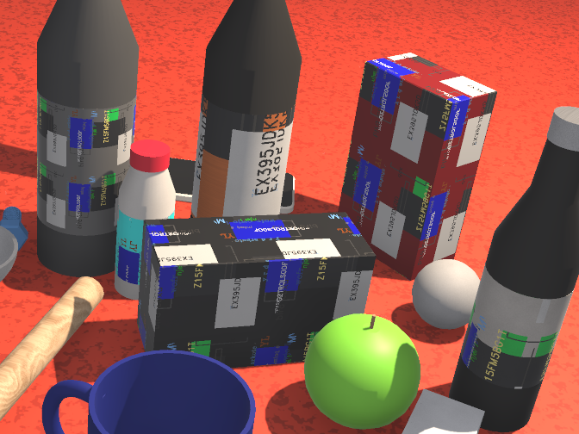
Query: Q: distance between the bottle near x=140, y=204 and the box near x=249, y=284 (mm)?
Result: 114
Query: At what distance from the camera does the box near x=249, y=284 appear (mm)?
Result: 649
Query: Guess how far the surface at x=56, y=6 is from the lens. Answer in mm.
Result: 676
